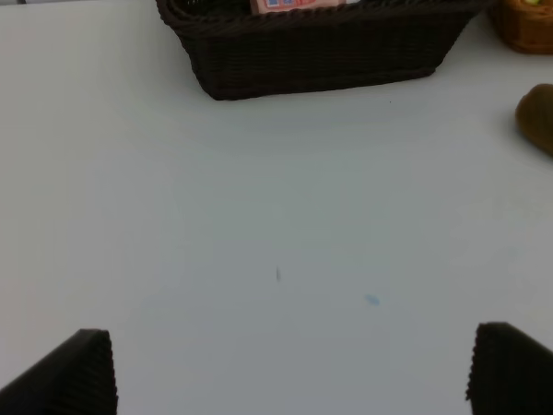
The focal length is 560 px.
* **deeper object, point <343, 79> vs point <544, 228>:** point <343, 79>
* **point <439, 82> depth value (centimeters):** 57.6
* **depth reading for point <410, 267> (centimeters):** 43.5
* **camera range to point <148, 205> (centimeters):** 46.5
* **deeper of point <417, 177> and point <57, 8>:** point <57, 8>
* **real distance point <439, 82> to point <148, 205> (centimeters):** 32.0
